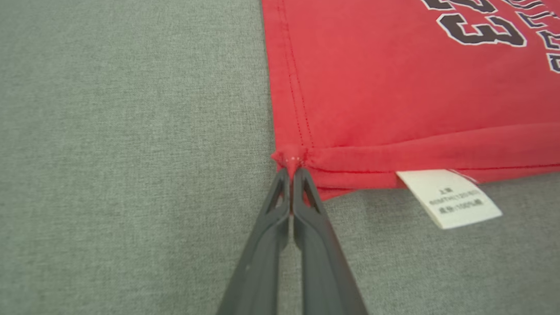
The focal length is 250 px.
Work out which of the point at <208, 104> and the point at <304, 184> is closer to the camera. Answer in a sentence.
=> The point at <304, 184> is nearer the lens.
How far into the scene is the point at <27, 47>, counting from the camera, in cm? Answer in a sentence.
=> I'd say 16.5cm.
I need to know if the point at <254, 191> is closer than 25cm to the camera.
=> Yes
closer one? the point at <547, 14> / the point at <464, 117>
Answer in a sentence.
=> It's the point at <464, 117>.
